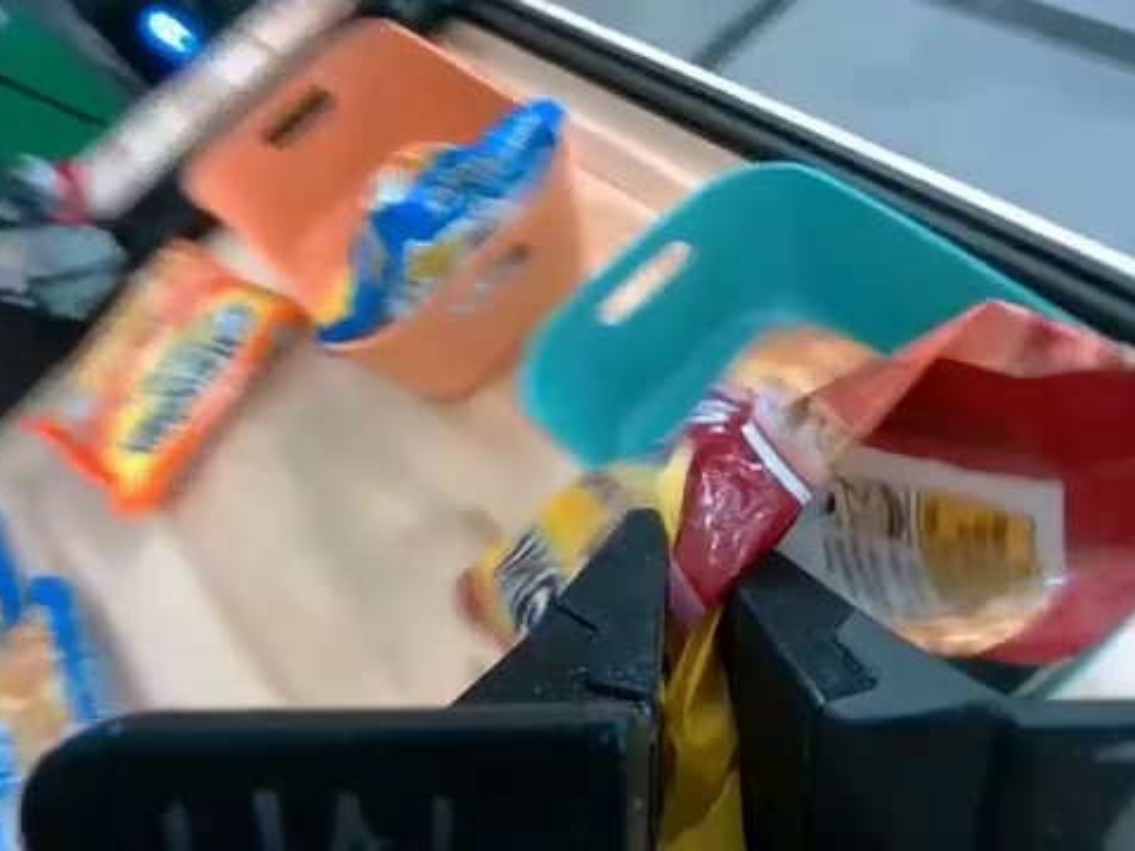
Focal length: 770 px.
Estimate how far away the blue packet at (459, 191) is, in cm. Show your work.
Actual size ~ 12.8 cm
Edge pixels: (340, 294), (559, 106)
Apparent size = sqrt((559 - 340)**2 + (294 - 106)**2) = 289 px
Distance = focal length * actual size / apparent size = 770 * 12.8 / 289 = 34.1 cm
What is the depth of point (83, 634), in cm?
37.8
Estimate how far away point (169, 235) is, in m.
0.503
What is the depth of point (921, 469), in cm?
11.7
